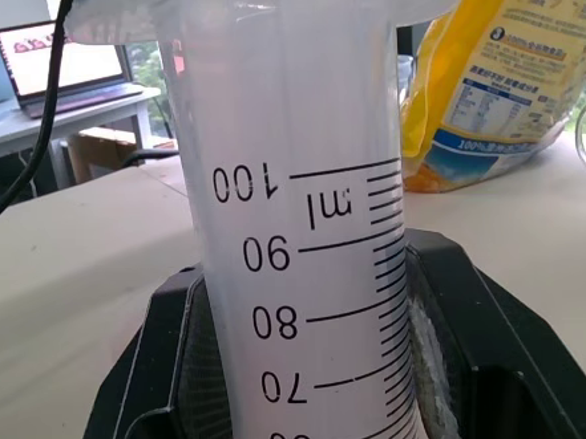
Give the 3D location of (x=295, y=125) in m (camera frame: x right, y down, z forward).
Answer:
(0.000, -0.012, 0.070)

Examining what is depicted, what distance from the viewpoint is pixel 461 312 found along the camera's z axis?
6.7 cm

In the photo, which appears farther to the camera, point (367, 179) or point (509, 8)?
point (509, 8)

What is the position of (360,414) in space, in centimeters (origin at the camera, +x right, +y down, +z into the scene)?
(1.0, 3.0, 8.0)

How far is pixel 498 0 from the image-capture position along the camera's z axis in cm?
36.5

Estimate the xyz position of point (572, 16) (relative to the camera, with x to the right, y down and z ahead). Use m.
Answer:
(0.186, -0.136, 0.367)

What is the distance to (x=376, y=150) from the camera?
0.07m

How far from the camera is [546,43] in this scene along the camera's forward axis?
0.38 metres

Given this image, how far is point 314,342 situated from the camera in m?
0.07

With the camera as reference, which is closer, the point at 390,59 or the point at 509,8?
the point at 390,59

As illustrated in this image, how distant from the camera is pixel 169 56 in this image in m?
0.08

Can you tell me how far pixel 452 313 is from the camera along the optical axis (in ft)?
0.22

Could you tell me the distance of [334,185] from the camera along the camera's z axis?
2.82 inches

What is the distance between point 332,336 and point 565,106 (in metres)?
0.42

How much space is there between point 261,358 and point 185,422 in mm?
19

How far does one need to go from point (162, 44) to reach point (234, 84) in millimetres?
15

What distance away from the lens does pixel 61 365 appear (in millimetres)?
278

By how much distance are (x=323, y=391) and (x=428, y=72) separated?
1.193 feet

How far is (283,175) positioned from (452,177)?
40.2cm

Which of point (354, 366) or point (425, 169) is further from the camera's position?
point (425, 169)

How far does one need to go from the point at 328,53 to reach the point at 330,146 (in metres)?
0.01
